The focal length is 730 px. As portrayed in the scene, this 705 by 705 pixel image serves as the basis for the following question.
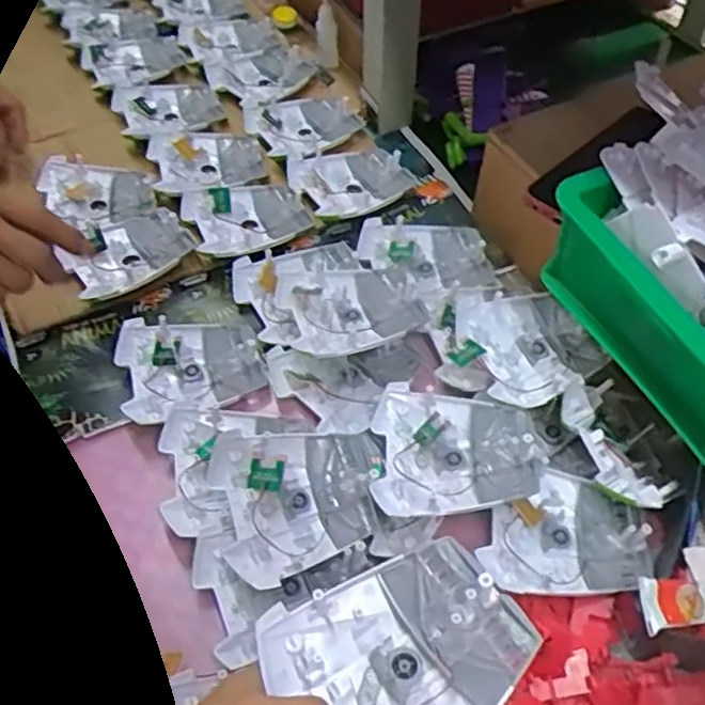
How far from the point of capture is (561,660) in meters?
0.434

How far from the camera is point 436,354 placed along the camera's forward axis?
1.993 feet

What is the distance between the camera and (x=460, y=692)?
12.60 inches

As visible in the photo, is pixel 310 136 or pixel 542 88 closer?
pixel 310 136

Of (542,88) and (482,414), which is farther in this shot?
(542,88)

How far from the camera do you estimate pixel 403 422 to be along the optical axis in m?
0.526

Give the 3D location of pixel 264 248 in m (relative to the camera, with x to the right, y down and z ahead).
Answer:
(-0.077, -0.091, 0.639)

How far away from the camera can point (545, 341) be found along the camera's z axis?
1.845ft

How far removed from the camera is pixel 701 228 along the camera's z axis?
1.317 feet

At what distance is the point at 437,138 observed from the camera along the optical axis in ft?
2.659

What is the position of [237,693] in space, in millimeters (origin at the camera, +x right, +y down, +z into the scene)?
(-49, 145, 311)

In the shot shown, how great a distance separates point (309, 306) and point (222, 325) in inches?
3.31

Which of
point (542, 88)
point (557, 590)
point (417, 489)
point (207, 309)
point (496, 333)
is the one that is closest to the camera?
point (557, 590)

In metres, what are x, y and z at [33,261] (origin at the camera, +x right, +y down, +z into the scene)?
(-0.231, -0.066, 0.530)

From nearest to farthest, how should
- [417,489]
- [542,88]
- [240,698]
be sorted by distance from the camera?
[240,698] < [417,489] < [542,88]

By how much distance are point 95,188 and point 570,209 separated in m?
0.459

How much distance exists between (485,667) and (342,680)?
0.210 ft

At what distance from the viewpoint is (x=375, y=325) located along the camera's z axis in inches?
22.68

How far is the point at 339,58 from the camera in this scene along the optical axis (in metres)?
0.856

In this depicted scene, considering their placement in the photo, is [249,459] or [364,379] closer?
[249,459]

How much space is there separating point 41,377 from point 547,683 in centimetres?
42.4

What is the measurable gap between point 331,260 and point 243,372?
0.134m

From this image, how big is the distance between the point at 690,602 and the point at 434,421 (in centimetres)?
19.4
